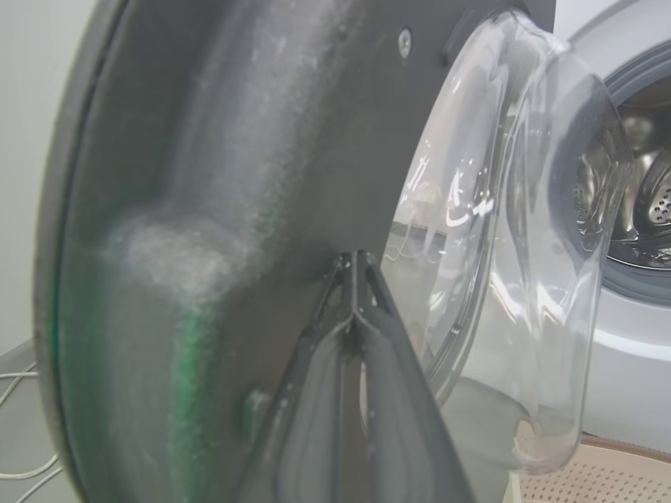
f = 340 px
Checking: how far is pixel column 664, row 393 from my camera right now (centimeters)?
47.2
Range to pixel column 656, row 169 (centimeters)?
65.1
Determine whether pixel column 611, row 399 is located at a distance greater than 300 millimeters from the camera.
Yes.
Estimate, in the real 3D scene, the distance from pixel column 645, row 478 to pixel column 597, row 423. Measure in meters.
0.124
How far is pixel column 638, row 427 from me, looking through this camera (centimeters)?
52.1
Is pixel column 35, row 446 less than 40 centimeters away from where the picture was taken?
No.
